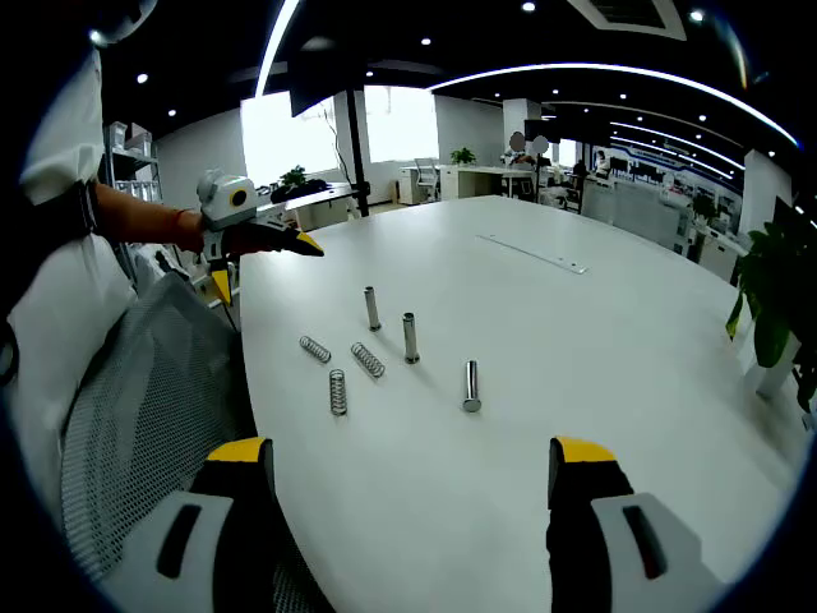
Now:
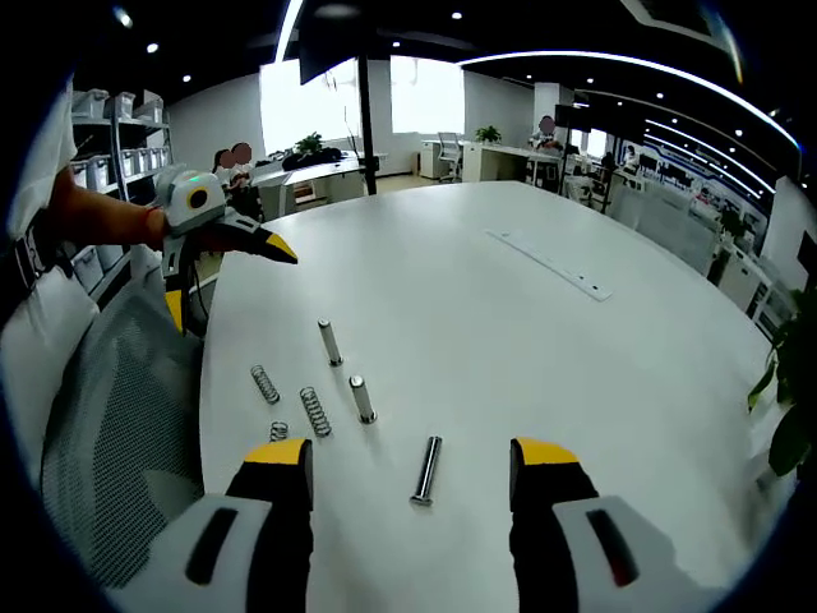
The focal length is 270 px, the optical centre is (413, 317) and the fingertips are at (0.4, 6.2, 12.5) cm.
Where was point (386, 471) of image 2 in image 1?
[435, 392]
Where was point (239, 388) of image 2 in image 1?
[289, 357]
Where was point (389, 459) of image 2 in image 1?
[436, 383]
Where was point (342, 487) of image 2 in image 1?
[399, 408]
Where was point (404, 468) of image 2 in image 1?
[449, 387]
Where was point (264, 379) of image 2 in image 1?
[314, 345]
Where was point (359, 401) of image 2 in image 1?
[408, 341]
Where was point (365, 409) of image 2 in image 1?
[412, 351]
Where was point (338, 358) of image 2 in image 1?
[377, 323]
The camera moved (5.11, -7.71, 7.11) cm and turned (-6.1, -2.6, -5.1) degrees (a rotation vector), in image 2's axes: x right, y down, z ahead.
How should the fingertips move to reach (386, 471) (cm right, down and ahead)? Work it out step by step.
In image 1: (435, 392)
Lens distortion: too large to triangulate
Depth by eye ≈ 19.3 cm
Right of the camera ≈ -2.2 cm
Down from the camera ≈ 12.6 cm
From the fingertips = (right, down, depth) - fingertips = (-2.2, 12.6, 19.3) - (0.4, 6.2, 12.5) = (-2.6, 6.4, 6.8) cm
Between the fingers? no
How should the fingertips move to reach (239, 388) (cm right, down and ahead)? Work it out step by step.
In image 1: (289, 357)
Lens distortion: too large to triangulate
Depth by eye ≈ 25.3 cm
Right of the camera ≈ -19.7 cm
Down from the camera ≈ 8.2 cm
From the fingertips = (right, down, depth) - fingertips = (-19.7, 8.2, 25.3) - (0.4, 6.2, 12.5) = (-20.1, 2.0, 12.8) cm
Between the fingers? no
